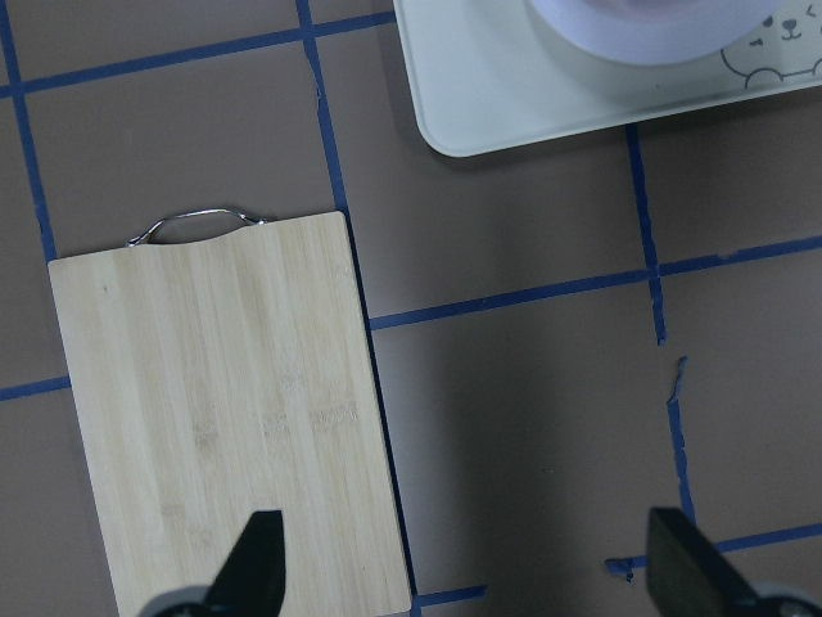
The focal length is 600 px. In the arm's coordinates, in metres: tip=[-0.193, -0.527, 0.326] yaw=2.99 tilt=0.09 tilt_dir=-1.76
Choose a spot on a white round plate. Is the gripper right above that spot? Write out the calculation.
White round plate: pixel (646, 32)
Going straight down, the gripper lands at: (432, 373)
Offset right in the picture ≈ 0.175 m
Offset up in the picture ≈ 0.266 m
Picture right, in the arm's axes = (cos(yaw), sin(yaw)) = (cos(2.99), sin(2.99)) = (-0.989, 0.151)
Picture up, in the arm's axes = (-sin(yaw), cos(yaw)) = (-0.151, -0.989)
Move = offset right × picture right + offset up × picture up = 0.175 × (-0.989, 0.151) + 0.266 × (-0.151, -0.989) = (-0.213, -0.237) m
New position = tip + move = (-0.193, -0.527) + (-0.213, -0.237) = (-0.406, -0.764) m
Distance to move = √((-0.213)² + (-0.237)²) = 0.319 m
Lined up (within 0.02 m)? 0.319 ≥ 0.02, so no
